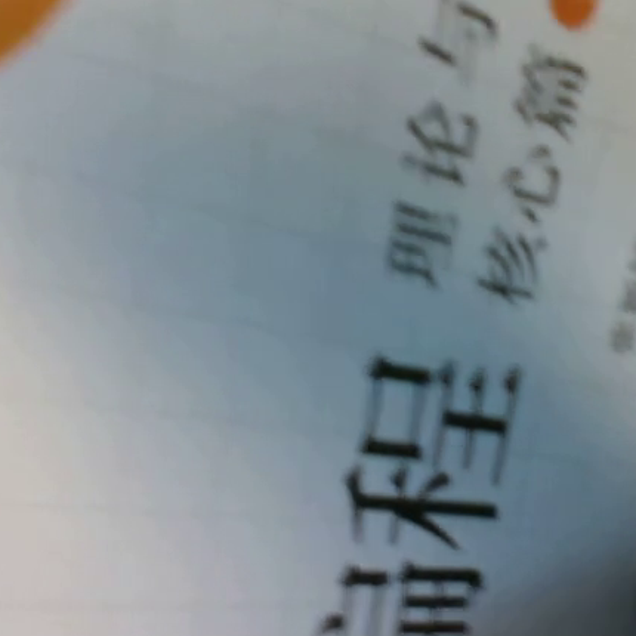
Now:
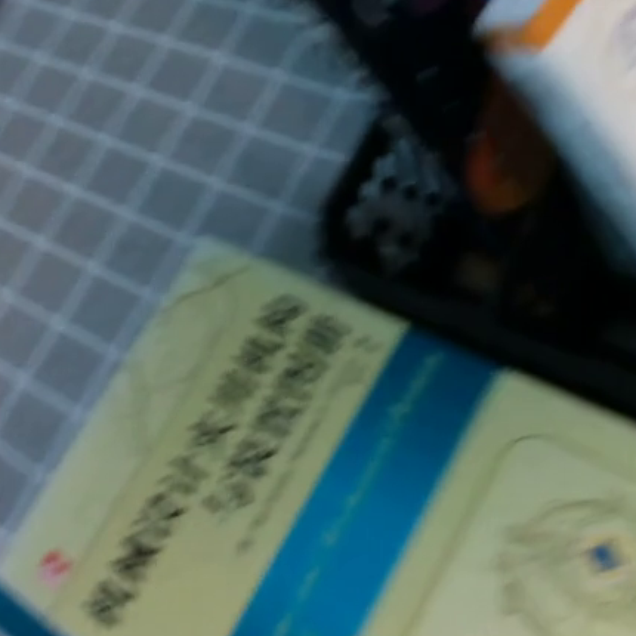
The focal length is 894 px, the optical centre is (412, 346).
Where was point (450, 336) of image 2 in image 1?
out of view
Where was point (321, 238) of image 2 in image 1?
out of view
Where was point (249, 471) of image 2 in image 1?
out of view
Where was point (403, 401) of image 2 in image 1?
out of view
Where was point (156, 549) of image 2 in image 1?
out of view
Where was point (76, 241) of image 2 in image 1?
out of view
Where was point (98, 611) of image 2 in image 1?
out of view
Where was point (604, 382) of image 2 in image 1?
out of view
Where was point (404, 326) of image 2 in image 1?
out of view
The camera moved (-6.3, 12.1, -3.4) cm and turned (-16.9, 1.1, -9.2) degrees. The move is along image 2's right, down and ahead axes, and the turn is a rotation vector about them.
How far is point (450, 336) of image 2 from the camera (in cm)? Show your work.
Match in image 1: out of view, so can't triangulate
Estimated depth ≈ 34.3 cm
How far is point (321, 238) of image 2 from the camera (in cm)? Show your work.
Match in image 1: out of view, so can't triangulate
Estimated depth ≈ 36.7 cm
